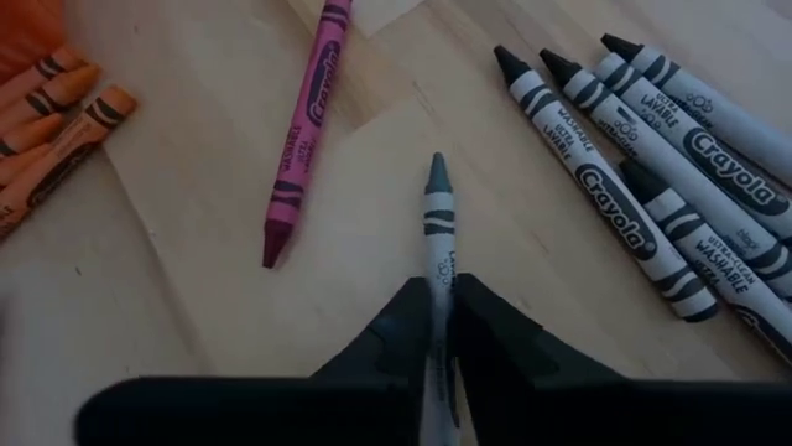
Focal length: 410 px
how far forward must the claw go to be level with the single magenta crayon at 305,130
I need it in m. -> 0.026 meters
Teleop check: in the wrist view, should I jog up or down to line up with the single magenta crayon at 305,130, and how far (m)? -> 0.040 meters up
Sideways, where's the single magenta crayon at 305,130 compared to the fingertips (m)? -> 0.039 meters to the left
